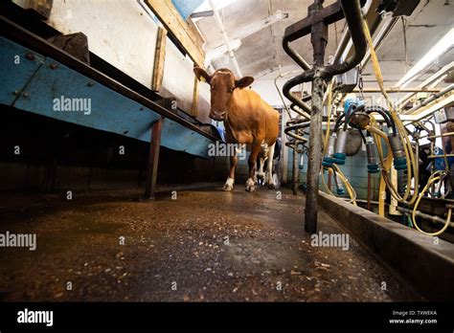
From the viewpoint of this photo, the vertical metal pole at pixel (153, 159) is 1.92 m away.
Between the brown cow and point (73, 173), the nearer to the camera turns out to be point (73, 173).
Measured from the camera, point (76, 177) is 2.28 m away.
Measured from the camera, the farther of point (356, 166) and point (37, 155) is point (356, 166).
